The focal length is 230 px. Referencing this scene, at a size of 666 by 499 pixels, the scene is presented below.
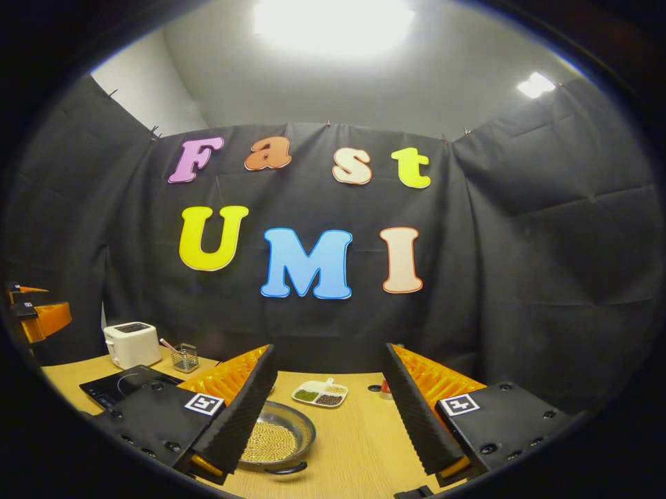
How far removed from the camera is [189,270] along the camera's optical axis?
0.826 meters

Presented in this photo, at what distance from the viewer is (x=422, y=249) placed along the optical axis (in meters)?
0.920

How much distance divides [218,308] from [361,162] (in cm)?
101.9

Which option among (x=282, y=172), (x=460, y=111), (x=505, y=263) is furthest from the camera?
(x=460, y=111)

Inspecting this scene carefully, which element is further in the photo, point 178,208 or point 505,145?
point 178,208

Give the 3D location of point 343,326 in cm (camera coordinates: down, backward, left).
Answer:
(34.1, -82.7, -4.2)

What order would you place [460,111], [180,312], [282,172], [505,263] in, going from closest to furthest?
[505,263]
[180,312]
[282,172]
[460,111]

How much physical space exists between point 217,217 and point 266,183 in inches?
11.30

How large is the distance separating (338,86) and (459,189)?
1595 mm

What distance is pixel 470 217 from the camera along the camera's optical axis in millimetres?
904

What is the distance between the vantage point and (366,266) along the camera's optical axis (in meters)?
0.887

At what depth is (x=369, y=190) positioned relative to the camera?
0.991 meters

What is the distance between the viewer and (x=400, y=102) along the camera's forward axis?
155.5 centimetres

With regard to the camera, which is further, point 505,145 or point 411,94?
point 411,94

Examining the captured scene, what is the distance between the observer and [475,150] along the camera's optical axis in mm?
899

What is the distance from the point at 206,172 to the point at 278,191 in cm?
43.4

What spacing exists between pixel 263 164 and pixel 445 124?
179.7 cm

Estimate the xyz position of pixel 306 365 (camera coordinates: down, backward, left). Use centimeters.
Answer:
(52.8, -77.9, 10.5)

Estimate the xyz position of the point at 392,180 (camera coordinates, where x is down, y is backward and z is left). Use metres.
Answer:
(-0.386, -1.024, -0.291)

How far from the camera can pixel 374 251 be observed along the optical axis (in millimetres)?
904

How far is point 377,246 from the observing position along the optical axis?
2.987ft

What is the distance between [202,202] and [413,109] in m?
1.951

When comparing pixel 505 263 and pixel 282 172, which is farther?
pixel 282 172
